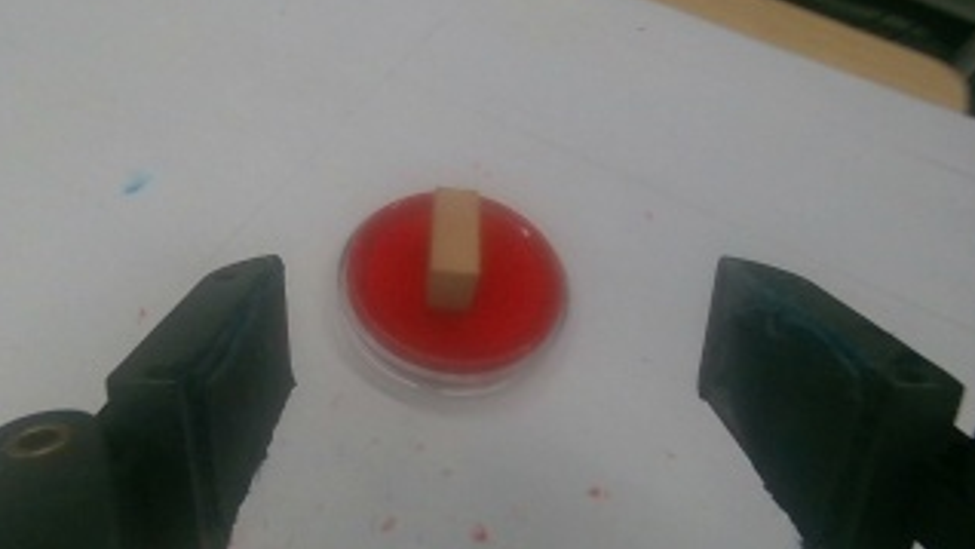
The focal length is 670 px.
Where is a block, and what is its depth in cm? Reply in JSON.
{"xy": [455, 246], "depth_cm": 20.8}
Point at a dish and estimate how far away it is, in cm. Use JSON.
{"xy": [455, 345], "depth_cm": 21.3}
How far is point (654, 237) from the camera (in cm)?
27.5
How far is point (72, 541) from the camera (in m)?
0.054
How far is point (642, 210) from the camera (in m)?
0.283
